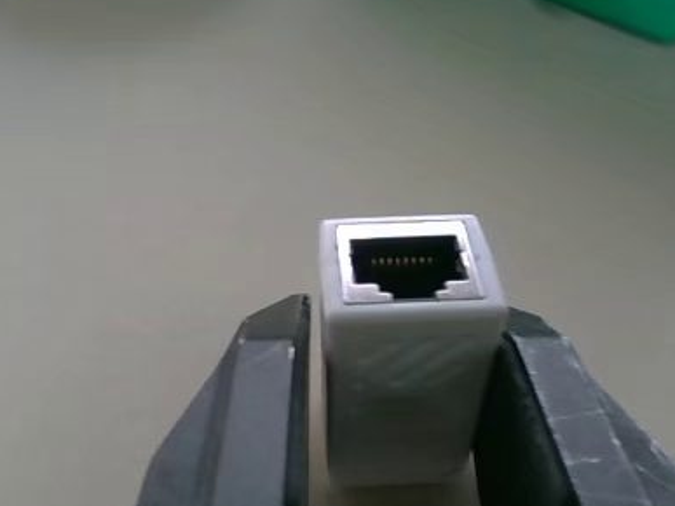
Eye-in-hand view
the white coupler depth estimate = 0.08 m
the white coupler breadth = 0.02 m
